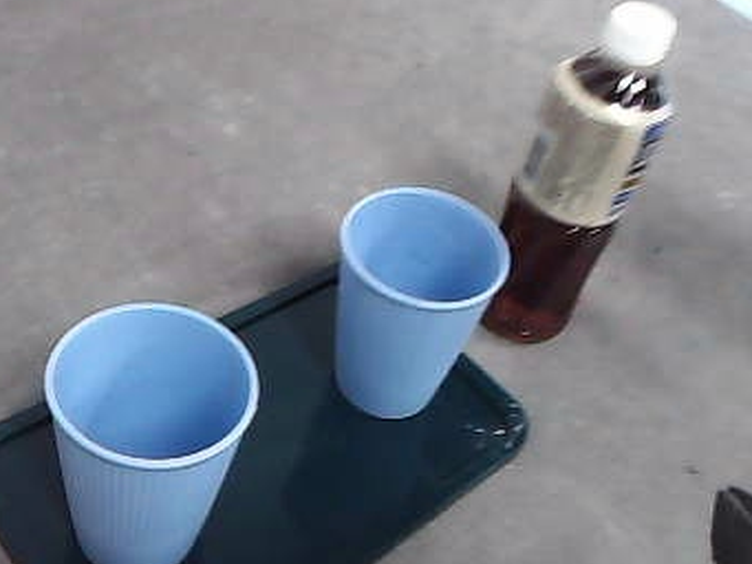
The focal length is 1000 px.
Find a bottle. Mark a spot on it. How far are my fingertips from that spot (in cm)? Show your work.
Where the fingertips would meet: pixel (353, 524), depth ~ 12.3 cm
Bottle: pixel (605, 115), depth ~ 47.2 cm
Ahead = object depth - fingertip depth = 47.2 - 12.3 = 34.9 cm
Right of the fingertips ~ 12.1 cm
Down from the fingertips ~ -10.9 cm
Straight-line distance = sqrt(ahead**2 + right**2 + down**2) = sqrt(34.9**2 + 12.1**2 + (-10.9)**2) = 38.5 cm
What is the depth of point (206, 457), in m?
0.383
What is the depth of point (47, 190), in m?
0.633
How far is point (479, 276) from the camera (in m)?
0.517
